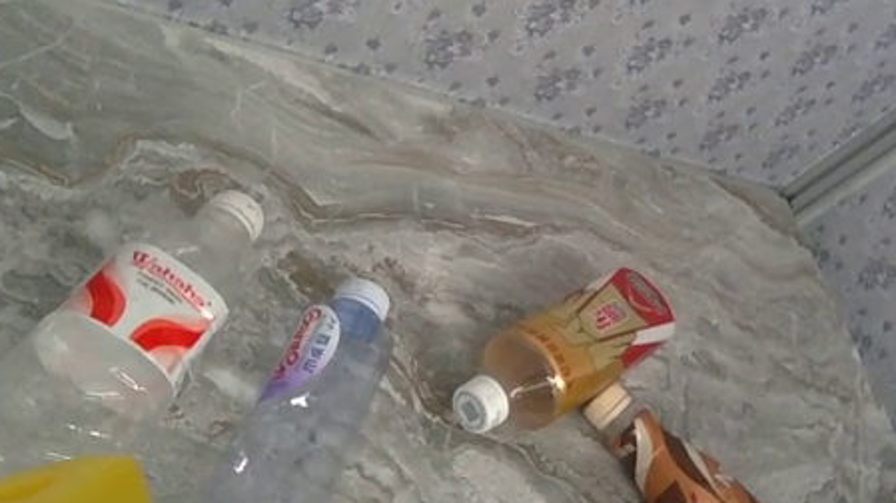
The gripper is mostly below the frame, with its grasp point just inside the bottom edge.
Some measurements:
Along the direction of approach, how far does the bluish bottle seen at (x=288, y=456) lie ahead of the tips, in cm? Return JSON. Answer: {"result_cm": 21.5}
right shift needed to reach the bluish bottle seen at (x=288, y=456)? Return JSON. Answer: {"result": false}
